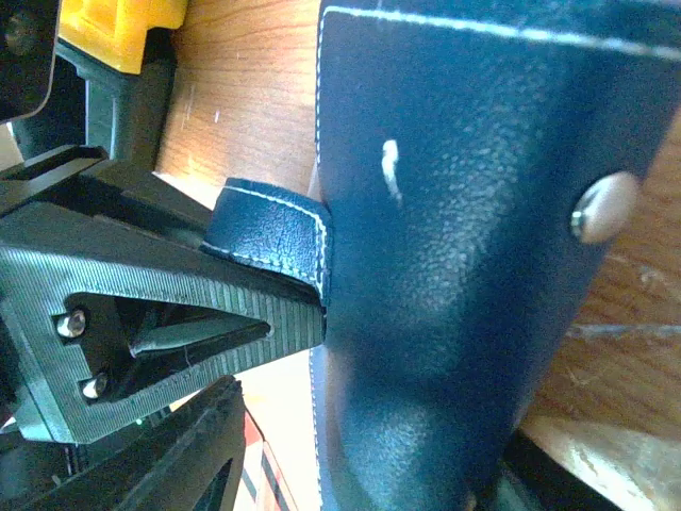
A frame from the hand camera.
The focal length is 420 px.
I'm trying to tell which is farther from the camera, the spot at (369, 216) or the spot at (186, 112). Reply in plain English. Answer: When the spot at (369, 216) and the spot at (186, 112) are compared by camera distance, the farther is the spot at (186, 112).
Give me the depth of the spot at (203, 360). Report lengths in mm. Reply in plain English. Answer: The spot at (203, 360) appears at a camera distance of 105 mm.
Estimate depth: the spot at (292, 180). Report lengths in mm. Reply in plain English. Answer: The estimated depth of the spot at (292, 180) from the camera is 144 mm.
what is distance of the spot at (450, 129) to the camera
Report lengths in mm. Reply in plain English. Answer: Measured from the camera, the spot at (450, 129) is 61 mm away.
